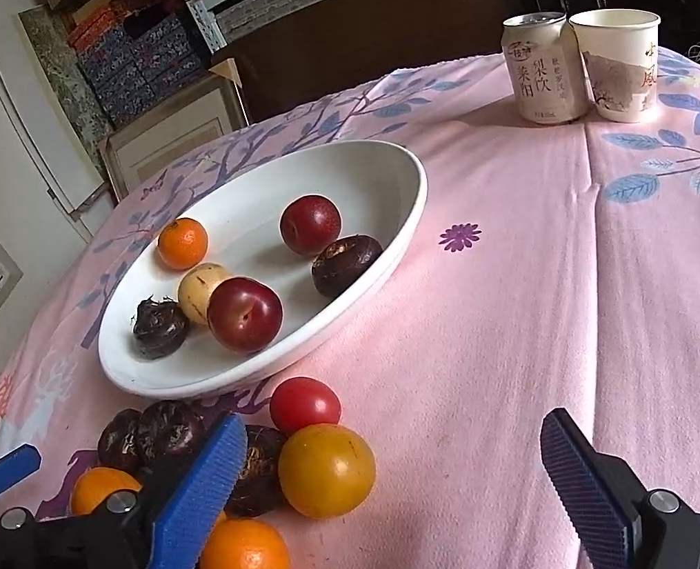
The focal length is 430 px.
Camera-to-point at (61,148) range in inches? 49.2 inches
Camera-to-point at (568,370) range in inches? 6.1 inches
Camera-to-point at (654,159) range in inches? 8.6 inches
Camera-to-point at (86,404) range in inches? 11.3 inches
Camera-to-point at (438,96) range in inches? 17.1 inches
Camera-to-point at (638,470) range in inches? 4.4 inches
